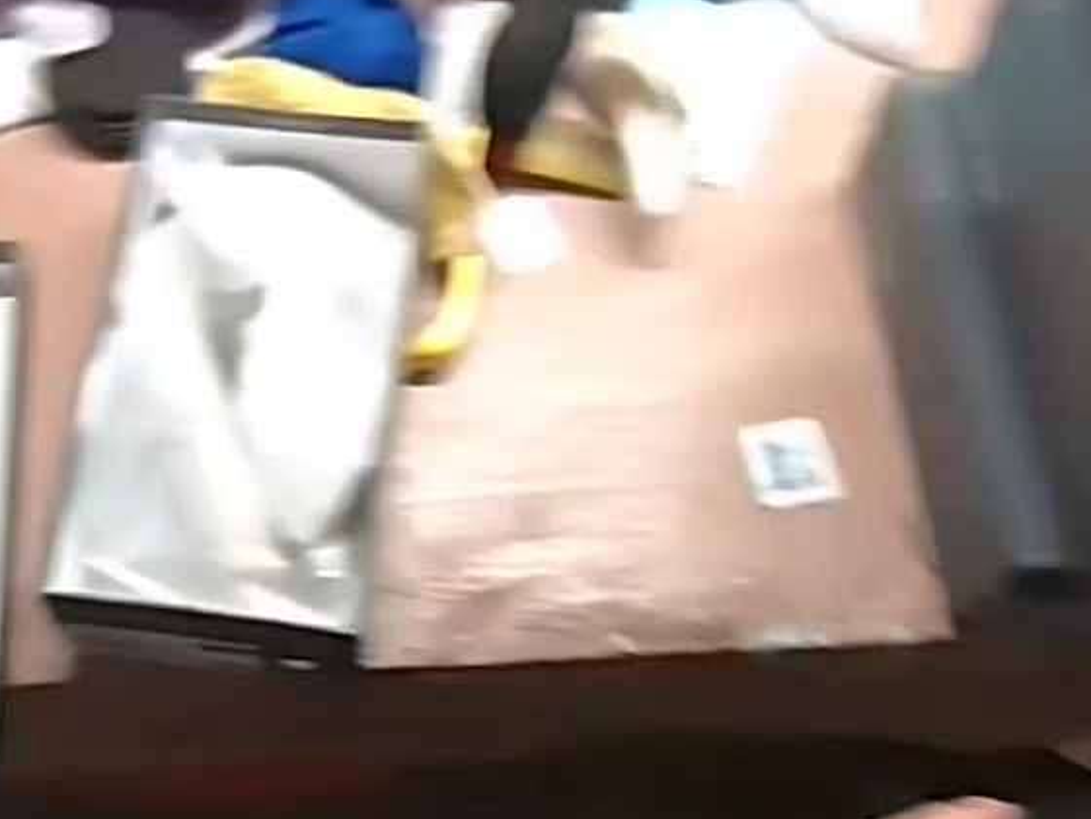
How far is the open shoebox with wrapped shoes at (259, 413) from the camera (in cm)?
71.8
